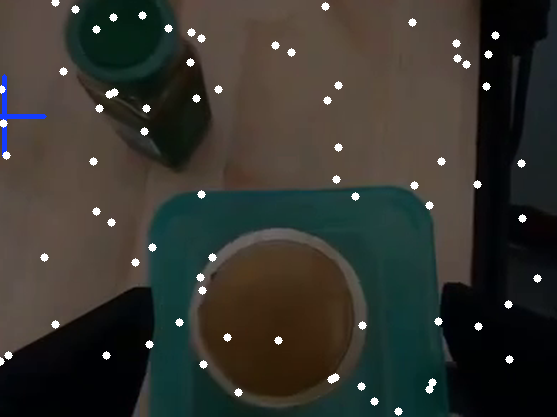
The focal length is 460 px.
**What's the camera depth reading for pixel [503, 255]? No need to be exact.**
282 millimeters

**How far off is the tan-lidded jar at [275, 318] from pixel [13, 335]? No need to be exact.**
184 millimeters

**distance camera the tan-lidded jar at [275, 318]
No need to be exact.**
159 millimeters

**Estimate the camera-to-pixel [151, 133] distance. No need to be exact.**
219 millimeters

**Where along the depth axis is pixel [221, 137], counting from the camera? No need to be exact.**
287 millimeters

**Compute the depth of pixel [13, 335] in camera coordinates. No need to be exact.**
256 millimeters

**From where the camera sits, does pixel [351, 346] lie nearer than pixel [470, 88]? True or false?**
true

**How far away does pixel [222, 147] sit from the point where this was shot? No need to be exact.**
286 millimeters

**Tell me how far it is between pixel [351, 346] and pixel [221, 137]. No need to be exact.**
169 millimeters

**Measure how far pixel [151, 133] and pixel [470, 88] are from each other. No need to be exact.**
204 millimeters

